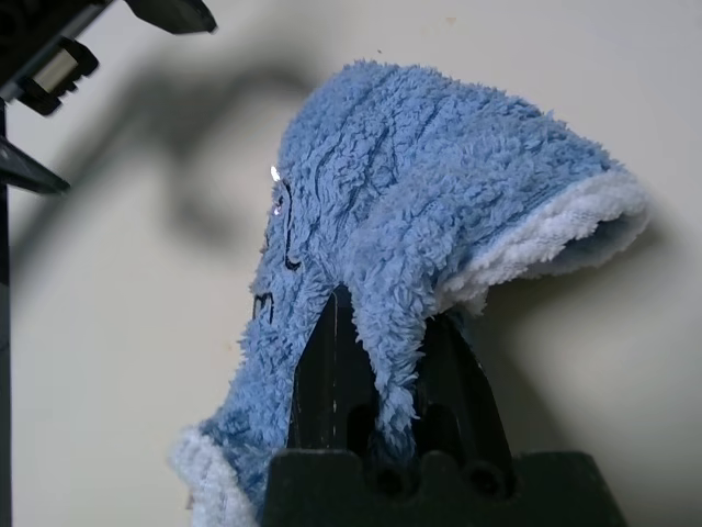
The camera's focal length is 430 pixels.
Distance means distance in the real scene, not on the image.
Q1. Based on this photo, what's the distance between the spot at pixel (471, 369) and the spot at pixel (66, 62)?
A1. About 212 mm

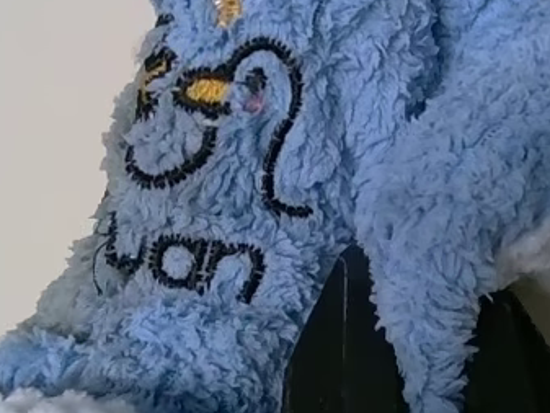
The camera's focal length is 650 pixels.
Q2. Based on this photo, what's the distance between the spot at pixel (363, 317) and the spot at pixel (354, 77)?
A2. About 40 mm

